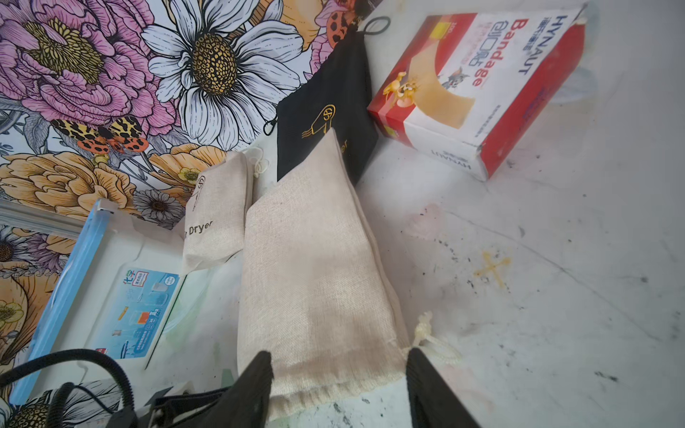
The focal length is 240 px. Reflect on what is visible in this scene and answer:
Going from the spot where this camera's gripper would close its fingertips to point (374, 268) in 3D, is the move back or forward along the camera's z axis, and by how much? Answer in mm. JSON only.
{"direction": "forward", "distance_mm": 101}

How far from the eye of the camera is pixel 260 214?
286 millimetres

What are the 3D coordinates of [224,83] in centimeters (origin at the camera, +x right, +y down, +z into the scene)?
(-22.2, -25.9, 47.6)

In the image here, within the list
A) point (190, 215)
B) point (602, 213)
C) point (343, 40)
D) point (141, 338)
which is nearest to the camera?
point (602, 213)

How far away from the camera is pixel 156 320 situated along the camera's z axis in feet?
1.676

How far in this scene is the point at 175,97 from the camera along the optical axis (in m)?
0.480

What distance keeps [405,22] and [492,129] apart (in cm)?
26.6

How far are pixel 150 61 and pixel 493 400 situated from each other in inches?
25.02

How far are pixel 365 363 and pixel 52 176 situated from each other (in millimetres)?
810

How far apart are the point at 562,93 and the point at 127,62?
615 mm

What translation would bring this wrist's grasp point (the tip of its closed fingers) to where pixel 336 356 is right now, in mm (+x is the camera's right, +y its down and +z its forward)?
(0, 39, 78)

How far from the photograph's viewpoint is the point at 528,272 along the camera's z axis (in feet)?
0.551

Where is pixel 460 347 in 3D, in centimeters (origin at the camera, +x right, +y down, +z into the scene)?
(9.3, 8.6, 17.9)

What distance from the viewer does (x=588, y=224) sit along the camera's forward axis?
15.6cm

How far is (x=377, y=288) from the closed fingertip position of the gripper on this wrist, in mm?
97

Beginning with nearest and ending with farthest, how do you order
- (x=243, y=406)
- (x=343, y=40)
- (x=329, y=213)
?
1. (x=243, y=406)
2. (x=329, y=213)
3. (x=343, y=40)

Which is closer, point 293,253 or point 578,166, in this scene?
point 578,166

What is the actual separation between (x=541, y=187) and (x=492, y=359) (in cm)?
12.1

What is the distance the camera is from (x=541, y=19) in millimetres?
172

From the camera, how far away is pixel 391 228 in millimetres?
247

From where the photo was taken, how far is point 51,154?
1.710 feet

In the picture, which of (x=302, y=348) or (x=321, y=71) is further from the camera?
(x=321, y=71)

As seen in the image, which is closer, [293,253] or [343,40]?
[293,253]

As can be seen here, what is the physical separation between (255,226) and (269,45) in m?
0.349

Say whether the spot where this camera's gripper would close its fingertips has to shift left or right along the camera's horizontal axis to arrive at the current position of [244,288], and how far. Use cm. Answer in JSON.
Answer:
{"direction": "left", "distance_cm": 9.8}

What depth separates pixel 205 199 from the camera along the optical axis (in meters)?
0.414

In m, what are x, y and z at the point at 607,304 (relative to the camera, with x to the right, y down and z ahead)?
(0.160, 0.044, 0.141)
